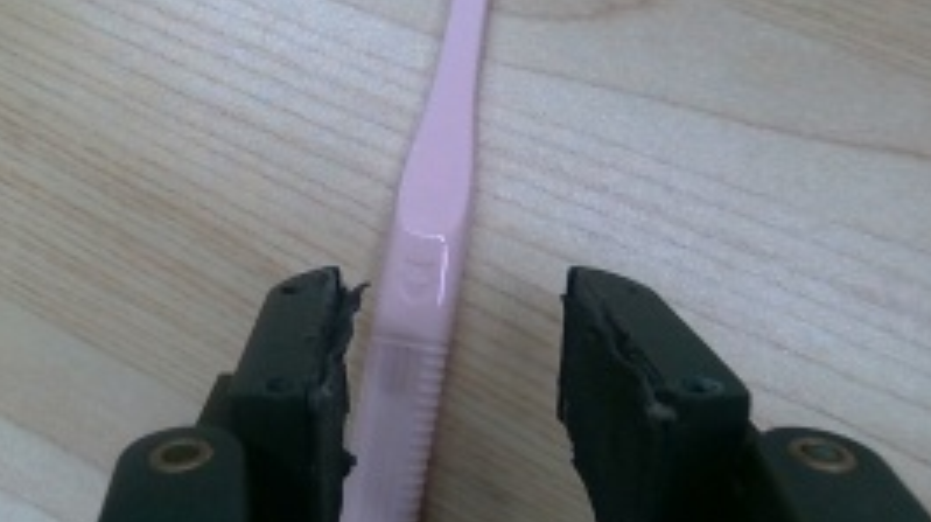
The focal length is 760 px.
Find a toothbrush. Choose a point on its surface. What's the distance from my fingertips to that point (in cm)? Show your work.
Where the fingertips would meet: at (454, 334), depth ≈ 11.2 cm
Toothbrush: at (425, 246), depth ≈ 12.3 cm
Ahead = object depth − fingertip depth = 12.3 − 11.2 = 1.1 cm
Right of the fingertips ≈ -0.4 cm
Down from the fingertips ≈ -1.3 cm
Distance = √(ahead² + right² + down²) = √(1.1² + (-0.4)² + (-1.3)²) = 1.7 cm
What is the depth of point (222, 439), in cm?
7.1
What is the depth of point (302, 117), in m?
0.130
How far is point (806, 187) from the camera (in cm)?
11.9
